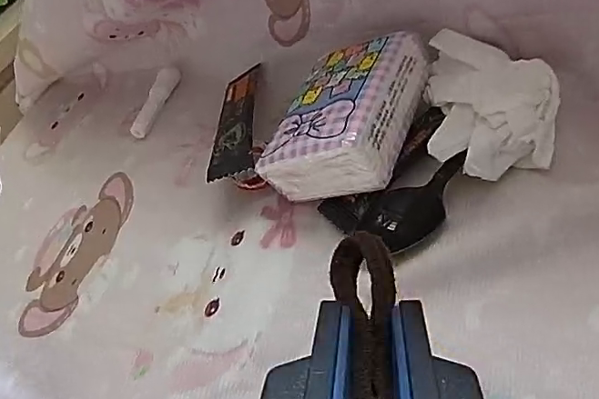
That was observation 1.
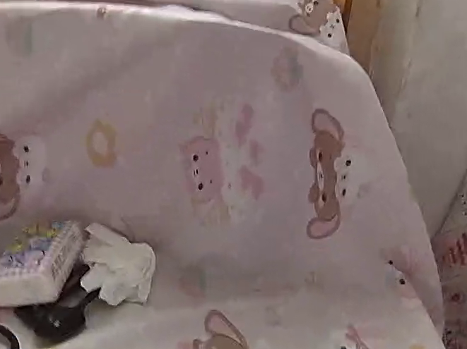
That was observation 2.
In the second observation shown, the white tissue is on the left.
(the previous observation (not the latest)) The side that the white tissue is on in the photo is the right.
